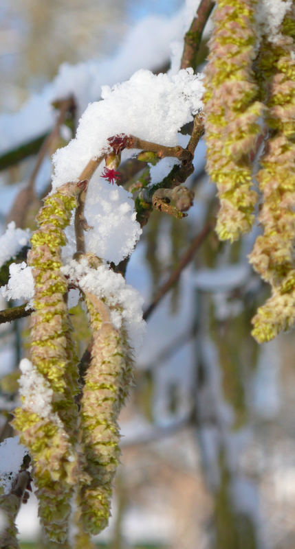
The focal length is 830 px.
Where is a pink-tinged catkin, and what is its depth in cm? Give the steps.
Position in the image: (51, 370)
Edges: (54, 194), (54, 540)
Apparent size = 540 − 194 = 346 px
Real size ≈ 4.7 cm
Distance from the camera = focal length × real size / apparent size = 830 × 4.7 / 346 = 11.3 cm
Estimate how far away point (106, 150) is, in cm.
12.4
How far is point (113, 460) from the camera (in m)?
0.114
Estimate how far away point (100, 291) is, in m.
0.119
